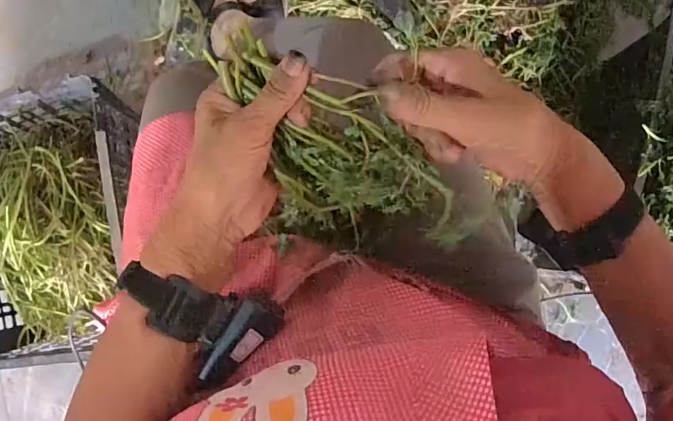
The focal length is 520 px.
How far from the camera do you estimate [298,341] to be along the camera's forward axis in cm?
32.3

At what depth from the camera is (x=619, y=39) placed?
106.1 cm

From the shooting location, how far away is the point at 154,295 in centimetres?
29.6

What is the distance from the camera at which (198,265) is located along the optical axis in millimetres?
310

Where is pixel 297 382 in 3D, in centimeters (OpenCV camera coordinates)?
(-1.9, 9.0, 26.2)

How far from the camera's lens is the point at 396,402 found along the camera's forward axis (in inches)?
9.47

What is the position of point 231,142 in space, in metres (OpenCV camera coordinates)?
(-0.062, -0.040, 0.301)

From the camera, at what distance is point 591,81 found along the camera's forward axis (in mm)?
1067

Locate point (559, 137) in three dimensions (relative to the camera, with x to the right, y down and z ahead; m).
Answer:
(0.132, -0.040, 0.286)

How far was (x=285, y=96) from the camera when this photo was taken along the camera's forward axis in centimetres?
30.4

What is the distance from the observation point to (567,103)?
3.232 ft

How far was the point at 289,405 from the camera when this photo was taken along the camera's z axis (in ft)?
0.798
